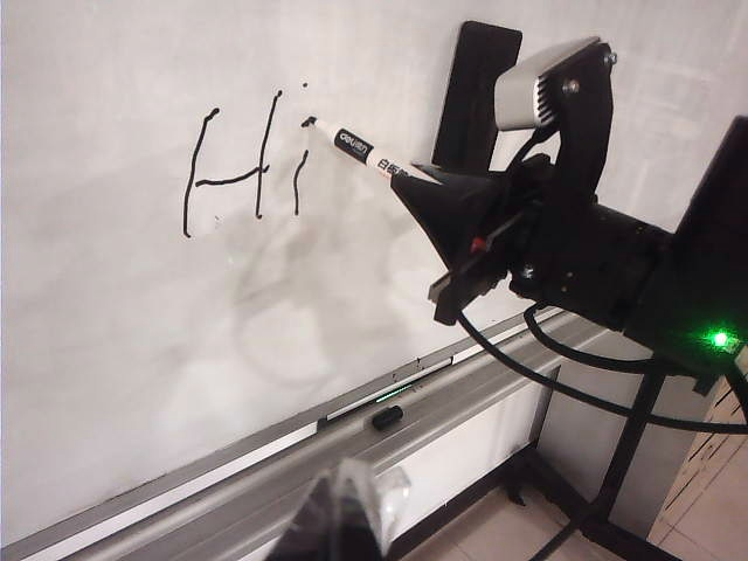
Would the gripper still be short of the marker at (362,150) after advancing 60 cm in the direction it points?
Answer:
no
